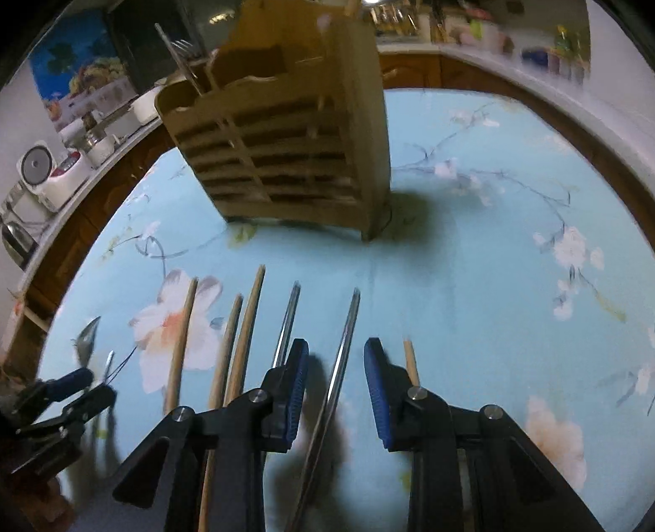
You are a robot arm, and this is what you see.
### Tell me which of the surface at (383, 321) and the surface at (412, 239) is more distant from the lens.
The surface at (412, 239)

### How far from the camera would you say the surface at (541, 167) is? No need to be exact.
Approximately 18 cm

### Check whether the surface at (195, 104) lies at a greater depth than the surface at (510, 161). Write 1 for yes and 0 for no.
0

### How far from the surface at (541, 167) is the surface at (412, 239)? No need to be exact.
Approximately 19 cm

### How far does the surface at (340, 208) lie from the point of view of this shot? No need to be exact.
Approximately 16 cm

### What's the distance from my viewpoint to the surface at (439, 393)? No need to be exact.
Approximately 10 cm

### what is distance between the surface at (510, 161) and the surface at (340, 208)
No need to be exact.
Approximately 19 cm

